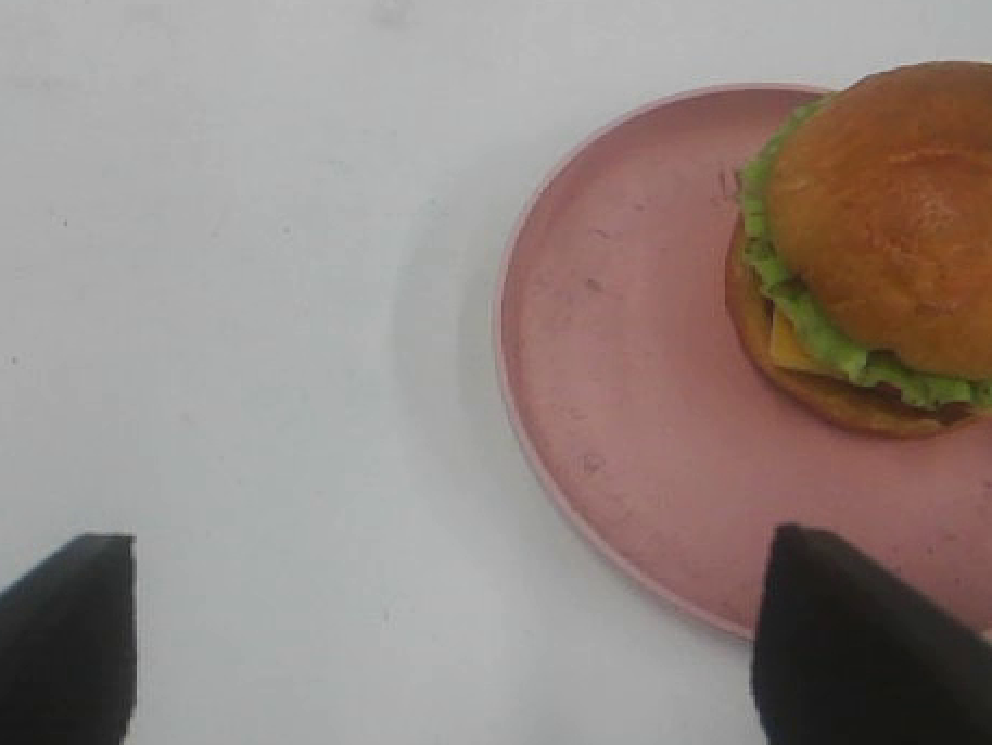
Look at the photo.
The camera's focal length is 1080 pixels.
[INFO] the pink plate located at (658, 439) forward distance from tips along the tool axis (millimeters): 217
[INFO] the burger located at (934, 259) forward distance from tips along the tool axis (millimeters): 180
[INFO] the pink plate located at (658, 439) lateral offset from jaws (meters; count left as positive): -0.073
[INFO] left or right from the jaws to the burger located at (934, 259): right
